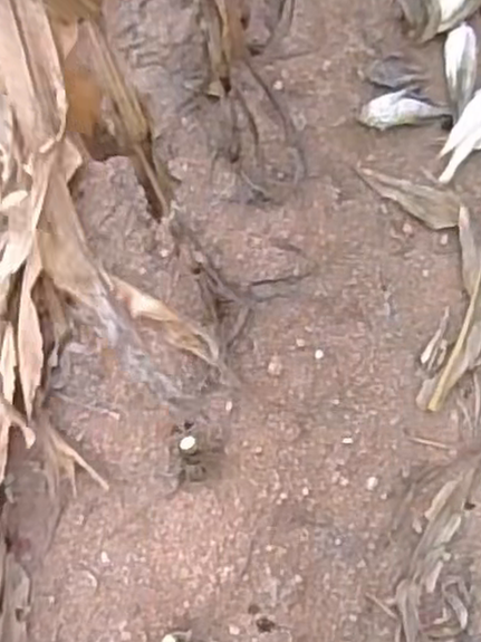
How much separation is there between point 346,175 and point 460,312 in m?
0.353

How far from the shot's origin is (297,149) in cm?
153.5

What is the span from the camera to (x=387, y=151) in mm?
1684

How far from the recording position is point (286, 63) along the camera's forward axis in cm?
161.9

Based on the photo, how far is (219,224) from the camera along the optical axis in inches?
61.27

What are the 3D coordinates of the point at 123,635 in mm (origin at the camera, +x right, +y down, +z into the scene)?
(-201, 545, 1309)

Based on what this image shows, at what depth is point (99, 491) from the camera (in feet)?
4.739

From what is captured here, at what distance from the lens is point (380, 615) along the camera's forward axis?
4.475 feet

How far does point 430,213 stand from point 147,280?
0.589 meters

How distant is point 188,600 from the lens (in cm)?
131.1

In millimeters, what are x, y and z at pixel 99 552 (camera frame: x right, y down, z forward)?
(-254, 426, 1413)

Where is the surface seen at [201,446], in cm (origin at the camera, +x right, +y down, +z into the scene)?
(-6.7, 22.8, 139.0)

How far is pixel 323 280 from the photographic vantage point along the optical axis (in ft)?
4.938

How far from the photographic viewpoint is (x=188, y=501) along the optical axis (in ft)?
4.513
